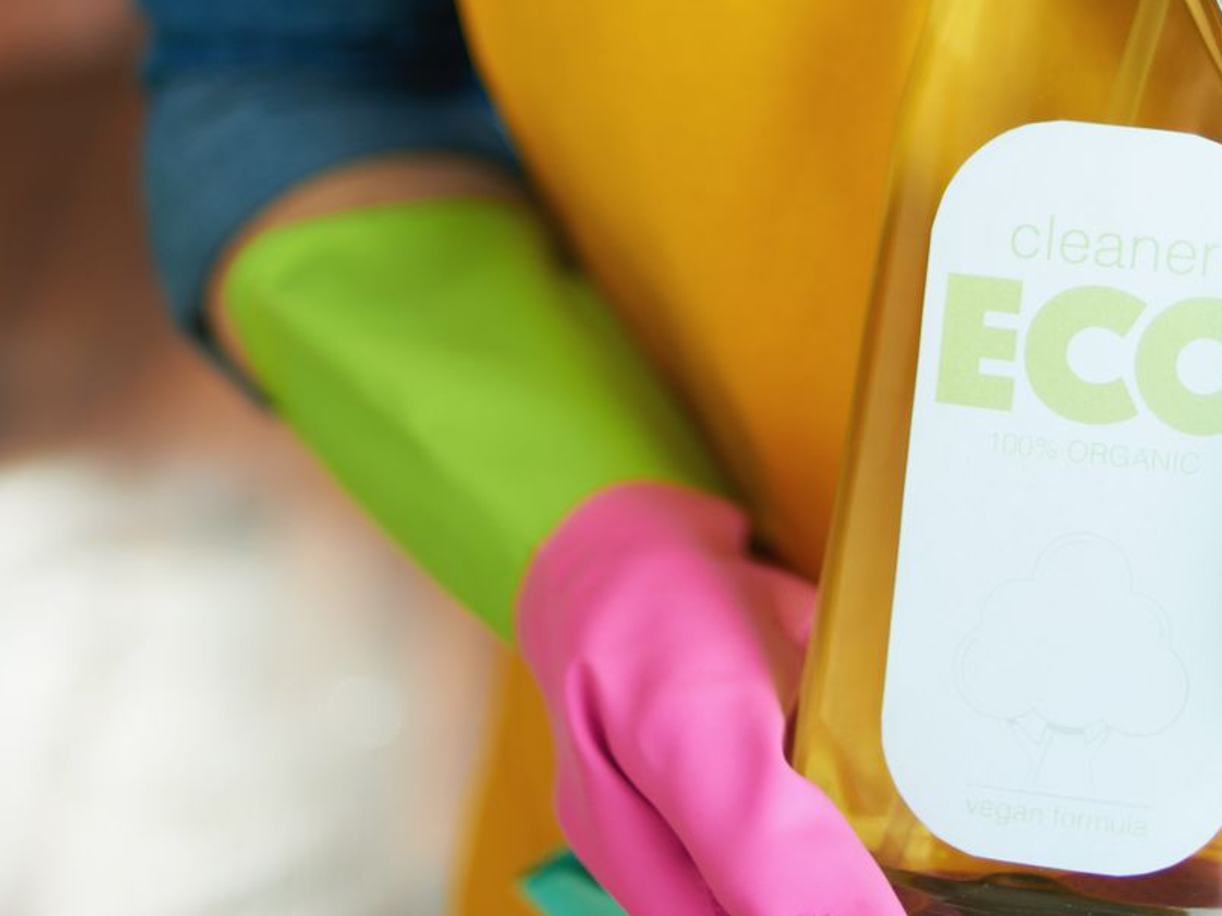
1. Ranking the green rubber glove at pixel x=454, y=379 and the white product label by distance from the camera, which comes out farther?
For the green rubber glove at pixel x=454, y=379 versus the white product label, the deeper object is the green rubber glove.
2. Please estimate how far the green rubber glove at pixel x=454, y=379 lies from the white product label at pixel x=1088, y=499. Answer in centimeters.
The distance separating the green rubber glove at pixel x=454, y=379 and the white product label at pixel x=1088, y=499 is roughly 16.0 cm.
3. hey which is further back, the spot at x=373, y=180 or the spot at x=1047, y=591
In terms of distance to the camera, between the spot at x=373, y=180 and the spot at x=1047, y=591 the larger belongs to the spot at x=373, y=180.
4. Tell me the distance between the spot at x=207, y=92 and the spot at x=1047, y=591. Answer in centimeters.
Straight-line distance, the spot at x=207, y=92 to the spot at x=1047, y=591: 25.1 cm.
